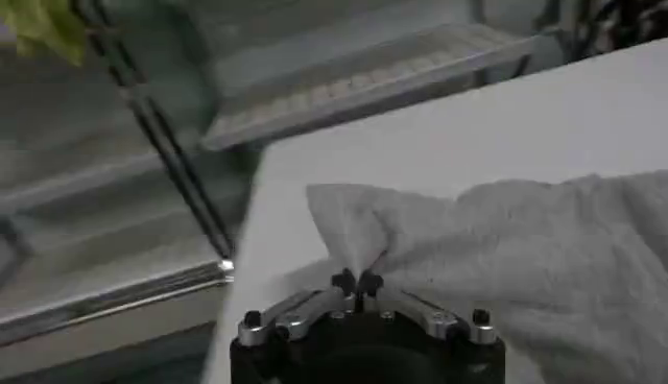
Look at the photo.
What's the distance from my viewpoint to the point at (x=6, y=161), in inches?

That's 47.9 in.

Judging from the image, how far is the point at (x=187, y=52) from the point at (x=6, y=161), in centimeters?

I'd say 78.4 cm.

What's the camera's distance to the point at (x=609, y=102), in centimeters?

Estimated at 42.9 cm.

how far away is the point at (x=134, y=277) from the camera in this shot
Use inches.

Roughly 45.3 in.

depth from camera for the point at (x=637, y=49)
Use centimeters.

Around 52.6 cm.

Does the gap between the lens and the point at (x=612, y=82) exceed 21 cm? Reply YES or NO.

YES.

